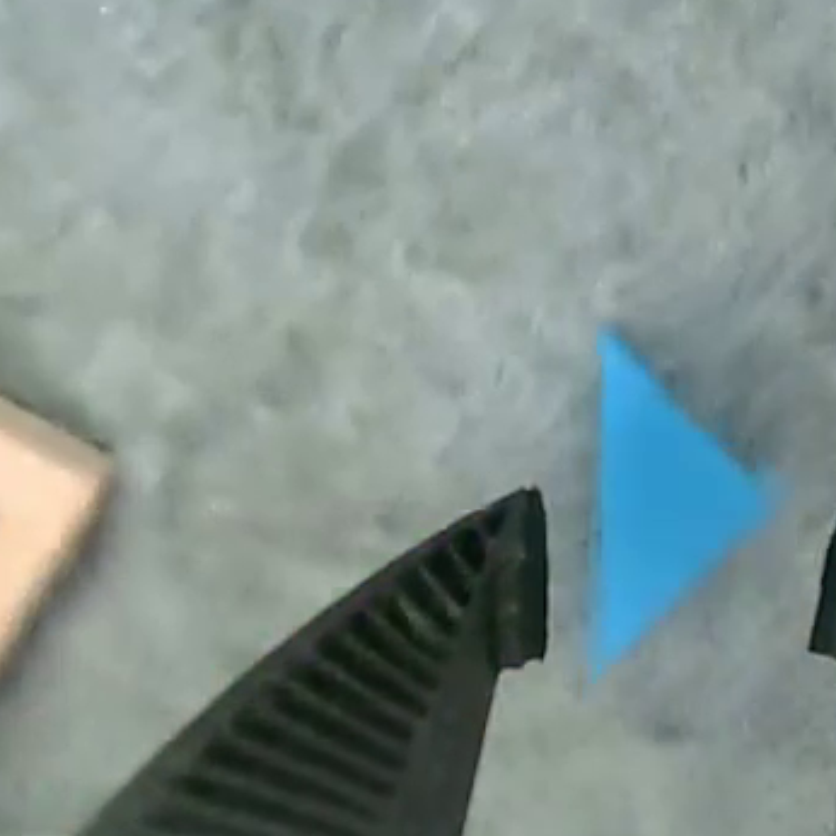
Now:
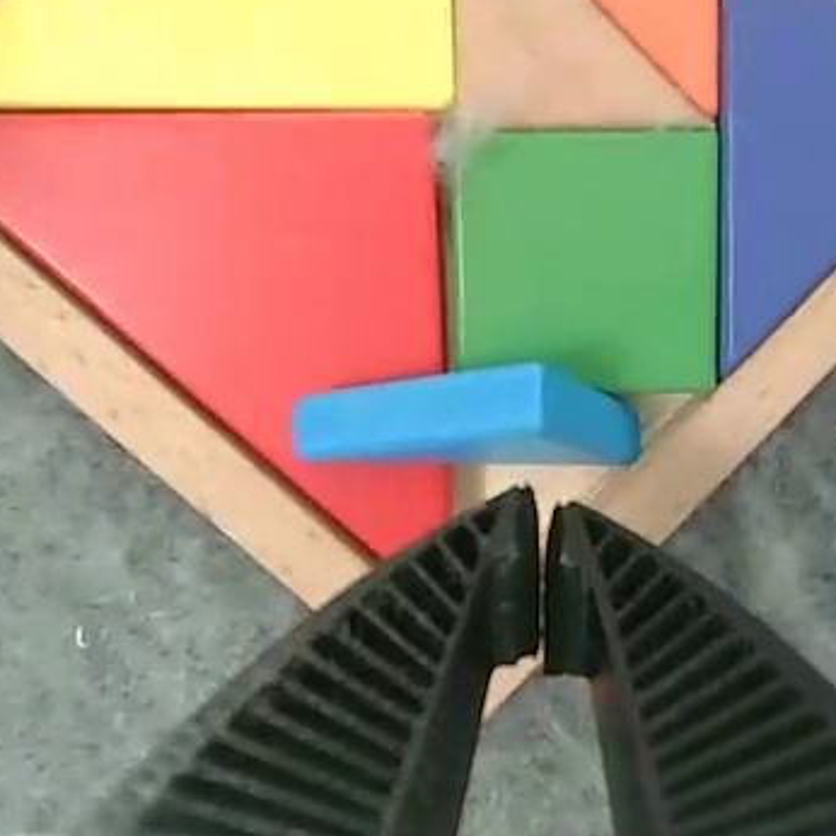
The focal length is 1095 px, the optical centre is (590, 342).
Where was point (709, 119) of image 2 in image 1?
out of view
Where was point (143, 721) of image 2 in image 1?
out of view
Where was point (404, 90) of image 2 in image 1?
out of view
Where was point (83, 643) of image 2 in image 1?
out of view
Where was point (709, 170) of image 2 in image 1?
out of view
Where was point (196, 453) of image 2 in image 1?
out of view
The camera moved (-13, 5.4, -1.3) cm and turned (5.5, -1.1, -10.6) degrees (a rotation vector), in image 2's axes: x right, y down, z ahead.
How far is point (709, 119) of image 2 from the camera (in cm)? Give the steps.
In image 1: out of view, so can't triangulate
Estimated depth ≈ 15.8 cm
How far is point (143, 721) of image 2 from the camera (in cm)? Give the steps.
In image 1: out of view, so can't triangulate
Estimated depth ≈ 16.6 cm
